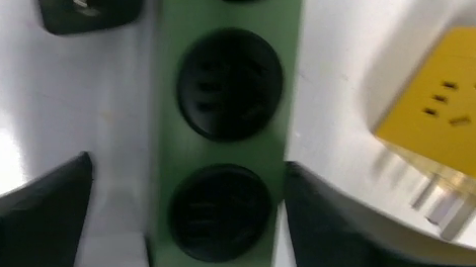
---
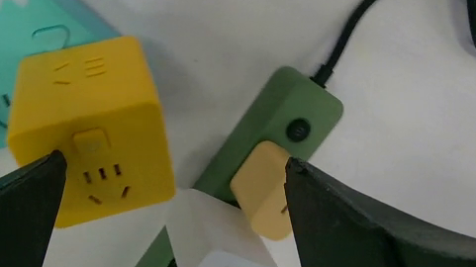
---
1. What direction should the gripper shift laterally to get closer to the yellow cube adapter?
Left.
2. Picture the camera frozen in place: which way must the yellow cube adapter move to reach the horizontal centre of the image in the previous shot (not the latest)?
Left.
